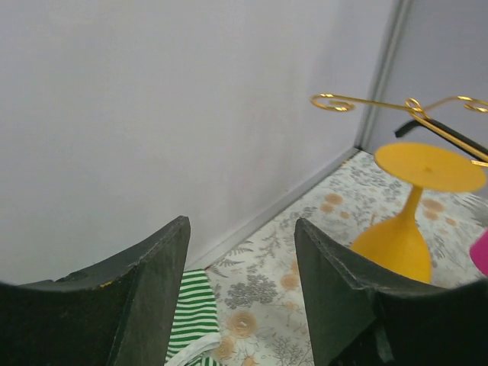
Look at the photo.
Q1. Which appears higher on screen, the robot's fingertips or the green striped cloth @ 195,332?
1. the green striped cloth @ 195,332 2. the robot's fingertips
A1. 2.

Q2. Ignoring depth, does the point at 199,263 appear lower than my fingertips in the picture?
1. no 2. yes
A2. 2.

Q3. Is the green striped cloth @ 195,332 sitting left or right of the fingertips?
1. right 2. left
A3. 2.

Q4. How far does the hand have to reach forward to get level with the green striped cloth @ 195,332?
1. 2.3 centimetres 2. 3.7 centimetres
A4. 1.

